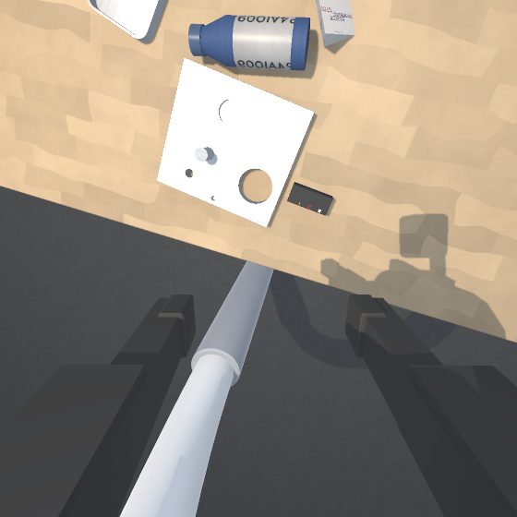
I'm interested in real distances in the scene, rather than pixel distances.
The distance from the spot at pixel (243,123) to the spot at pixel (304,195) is 4.6 in.
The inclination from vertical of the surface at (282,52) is 60 deg.
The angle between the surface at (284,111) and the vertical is 90 deg.
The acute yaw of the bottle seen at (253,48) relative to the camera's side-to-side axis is 5 deg.
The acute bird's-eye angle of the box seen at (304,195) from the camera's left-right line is 19 deg.
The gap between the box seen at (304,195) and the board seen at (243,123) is 0.4 in.
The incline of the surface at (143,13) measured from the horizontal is 0 deg.
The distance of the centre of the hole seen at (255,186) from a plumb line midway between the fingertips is 2.4 in.
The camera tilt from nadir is 24 deg.
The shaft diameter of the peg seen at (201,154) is 0.7 in.
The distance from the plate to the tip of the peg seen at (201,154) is 1.0 in.
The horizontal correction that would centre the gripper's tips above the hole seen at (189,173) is 6.1 in.
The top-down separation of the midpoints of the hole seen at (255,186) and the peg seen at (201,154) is 3.0 in.
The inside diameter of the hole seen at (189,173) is 0.5 in.
